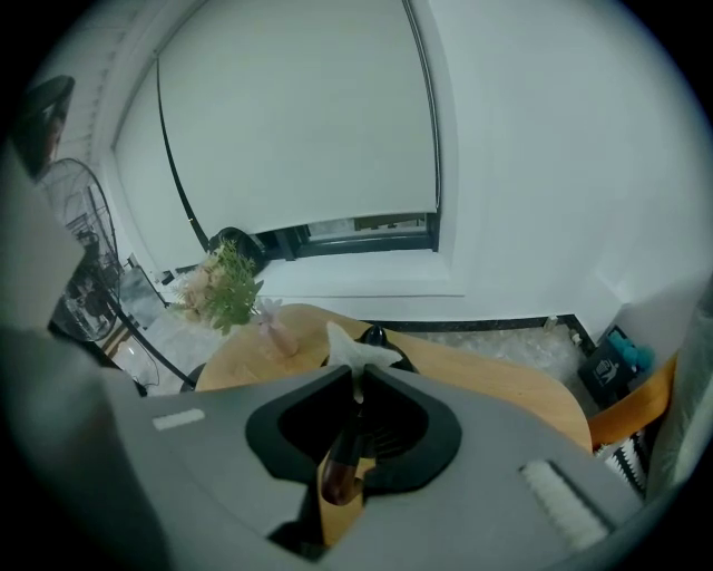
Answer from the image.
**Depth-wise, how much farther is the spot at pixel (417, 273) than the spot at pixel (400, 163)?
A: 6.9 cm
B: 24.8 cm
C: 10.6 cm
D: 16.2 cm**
D

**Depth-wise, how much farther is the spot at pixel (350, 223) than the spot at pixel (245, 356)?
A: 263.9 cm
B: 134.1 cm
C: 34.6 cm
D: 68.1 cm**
D

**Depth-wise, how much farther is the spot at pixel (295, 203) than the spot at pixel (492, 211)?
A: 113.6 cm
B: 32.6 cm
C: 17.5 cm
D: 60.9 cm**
B

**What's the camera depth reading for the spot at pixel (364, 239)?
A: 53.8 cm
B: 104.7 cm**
B

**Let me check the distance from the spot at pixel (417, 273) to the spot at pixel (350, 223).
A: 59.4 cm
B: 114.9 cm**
A

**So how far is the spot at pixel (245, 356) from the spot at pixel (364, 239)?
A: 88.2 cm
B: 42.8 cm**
A

